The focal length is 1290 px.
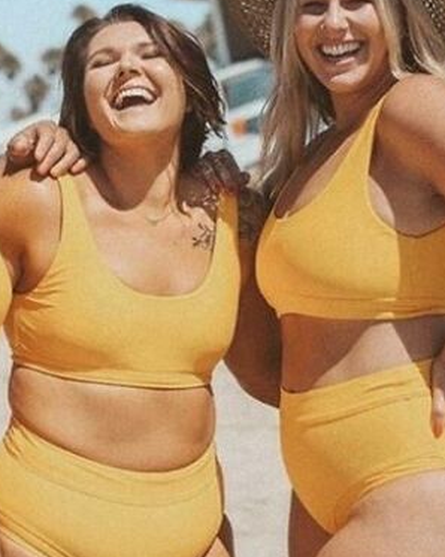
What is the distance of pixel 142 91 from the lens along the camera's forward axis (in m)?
3.11

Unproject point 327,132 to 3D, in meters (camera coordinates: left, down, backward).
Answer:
(-0.25, -0.34, -3.16)

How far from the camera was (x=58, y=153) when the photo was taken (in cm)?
308

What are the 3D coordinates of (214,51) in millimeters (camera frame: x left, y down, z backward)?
(233, -5534, -32628)

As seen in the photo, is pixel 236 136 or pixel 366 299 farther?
pixel 236 136

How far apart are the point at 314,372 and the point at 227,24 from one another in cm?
2646

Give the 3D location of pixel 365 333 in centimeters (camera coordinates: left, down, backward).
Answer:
(-31, 12, -283)

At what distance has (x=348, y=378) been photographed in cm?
284

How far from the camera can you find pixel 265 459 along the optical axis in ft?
28.1

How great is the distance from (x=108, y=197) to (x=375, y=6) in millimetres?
747

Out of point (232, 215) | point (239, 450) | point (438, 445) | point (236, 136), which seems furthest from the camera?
point (236, 136)

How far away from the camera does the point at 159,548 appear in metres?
2.85

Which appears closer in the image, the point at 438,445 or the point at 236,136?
the point at 438,445

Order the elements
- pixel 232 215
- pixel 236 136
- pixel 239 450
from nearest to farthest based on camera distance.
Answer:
1. pixel 232 215
2. pixel 239 450
3. pixel 236 136

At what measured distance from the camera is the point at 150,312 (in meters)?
2.92

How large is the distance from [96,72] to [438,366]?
3.52 ft

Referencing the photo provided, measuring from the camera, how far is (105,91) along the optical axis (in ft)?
10.2

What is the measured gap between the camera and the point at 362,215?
279cm

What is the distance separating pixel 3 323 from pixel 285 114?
35.1 inches

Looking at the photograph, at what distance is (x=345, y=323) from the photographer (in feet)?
9.33

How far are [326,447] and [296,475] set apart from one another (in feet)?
0.50

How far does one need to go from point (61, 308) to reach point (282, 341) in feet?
1.79

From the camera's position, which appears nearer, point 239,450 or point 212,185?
point 212,185
